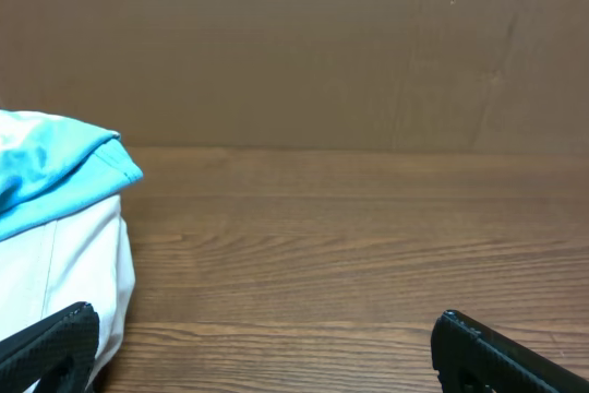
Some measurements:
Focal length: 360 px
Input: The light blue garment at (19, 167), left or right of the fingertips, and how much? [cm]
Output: left 19 centimetres
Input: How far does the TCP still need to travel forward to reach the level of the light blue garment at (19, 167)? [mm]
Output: 177 millimetres
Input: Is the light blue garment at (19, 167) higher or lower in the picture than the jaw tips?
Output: higher
